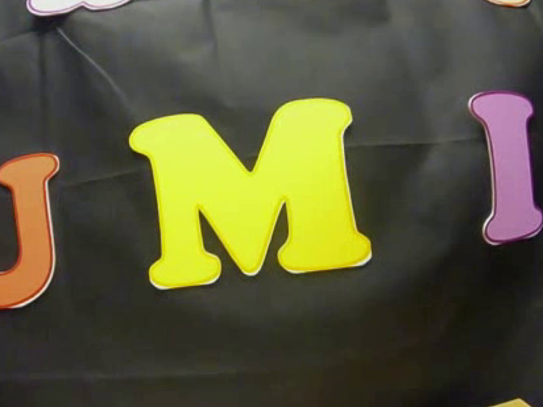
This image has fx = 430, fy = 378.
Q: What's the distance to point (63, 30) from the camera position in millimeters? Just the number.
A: 655
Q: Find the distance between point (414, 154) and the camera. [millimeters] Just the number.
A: 666
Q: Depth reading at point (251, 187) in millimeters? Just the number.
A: 634
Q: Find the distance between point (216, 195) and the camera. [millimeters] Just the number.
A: 628
